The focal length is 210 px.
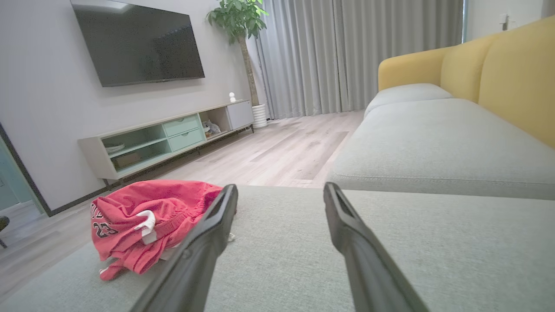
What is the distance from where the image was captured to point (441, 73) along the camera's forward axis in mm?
2053

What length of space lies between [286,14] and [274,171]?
302.3 centimetres

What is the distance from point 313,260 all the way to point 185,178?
1.80 metres

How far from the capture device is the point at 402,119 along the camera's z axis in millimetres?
876

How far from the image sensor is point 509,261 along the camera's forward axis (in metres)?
0.21

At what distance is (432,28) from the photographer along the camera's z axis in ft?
8.54

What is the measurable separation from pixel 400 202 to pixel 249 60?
349.7 centimetres

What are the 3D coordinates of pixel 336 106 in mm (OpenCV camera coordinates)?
(963, -1108, 3516)

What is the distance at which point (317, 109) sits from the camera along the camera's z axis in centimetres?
368.0

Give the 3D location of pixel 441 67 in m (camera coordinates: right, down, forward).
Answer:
(1.611, -1.049, 2.050)

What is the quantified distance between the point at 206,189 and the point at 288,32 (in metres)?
3.80

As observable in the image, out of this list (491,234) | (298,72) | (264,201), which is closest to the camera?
(491,234)

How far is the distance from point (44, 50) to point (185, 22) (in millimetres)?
1435

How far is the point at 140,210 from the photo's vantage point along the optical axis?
322mm

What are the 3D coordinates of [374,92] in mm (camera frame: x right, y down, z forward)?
(1453, -1220, 3194)

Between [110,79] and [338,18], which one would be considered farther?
[338,18]

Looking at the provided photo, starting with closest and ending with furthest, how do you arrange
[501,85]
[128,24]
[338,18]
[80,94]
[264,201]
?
[264,201] < [501,85] < [80,94] < [128,24] < [338,18]

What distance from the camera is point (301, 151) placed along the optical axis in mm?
1913

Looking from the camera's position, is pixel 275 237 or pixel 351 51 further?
pixel 351 51

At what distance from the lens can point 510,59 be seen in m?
0.80

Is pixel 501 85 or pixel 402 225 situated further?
pixel 501 85

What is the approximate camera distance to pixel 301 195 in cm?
43.1

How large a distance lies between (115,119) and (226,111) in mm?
1180
